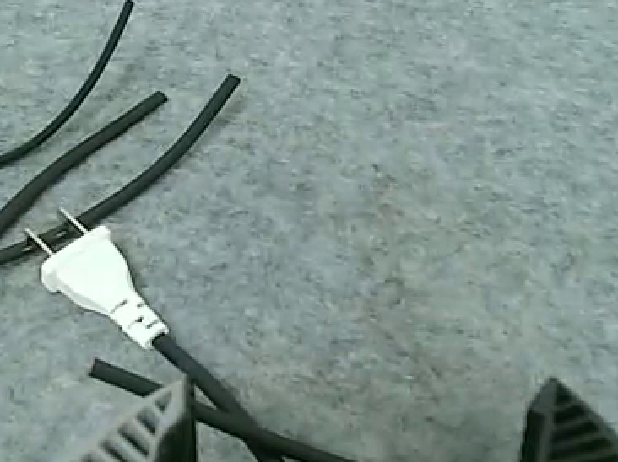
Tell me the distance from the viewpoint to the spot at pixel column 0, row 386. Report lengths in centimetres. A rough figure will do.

Roughly 20cm from the viewpoint.

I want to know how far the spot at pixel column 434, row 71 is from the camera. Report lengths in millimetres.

Somewhere near 316mm.

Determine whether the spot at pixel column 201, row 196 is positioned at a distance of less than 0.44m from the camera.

yep

